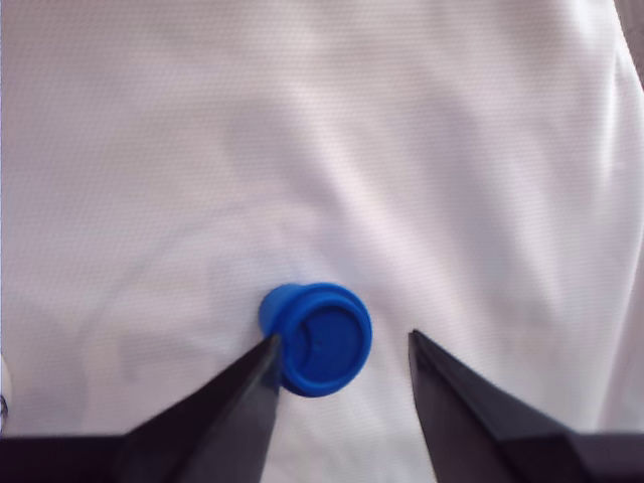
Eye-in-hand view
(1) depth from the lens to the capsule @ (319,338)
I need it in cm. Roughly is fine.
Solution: The capsule @ (319,338) sits about 15 cm away.
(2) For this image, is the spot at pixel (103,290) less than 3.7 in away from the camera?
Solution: No
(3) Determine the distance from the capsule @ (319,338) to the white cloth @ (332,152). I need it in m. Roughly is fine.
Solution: I'd say 0.07 m.
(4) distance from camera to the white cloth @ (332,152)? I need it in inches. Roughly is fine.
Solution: Looks like 7 in.
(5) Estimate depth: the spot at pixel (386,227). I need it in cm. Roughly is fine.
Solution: Roughly 19 cm from the viewpoint.
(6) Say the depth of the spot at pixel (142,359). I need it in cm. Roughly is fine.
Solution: Roughly 18 cm.
